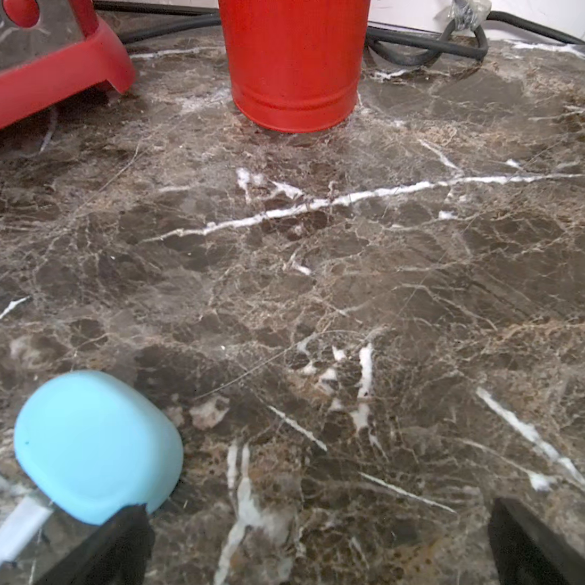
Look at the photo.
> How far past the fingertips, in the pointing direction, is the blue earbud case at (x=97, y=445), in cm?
2.8 cm ahead.
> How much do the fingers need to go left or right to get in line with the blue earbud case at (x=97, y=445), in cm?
Should be 7.6 cm left.
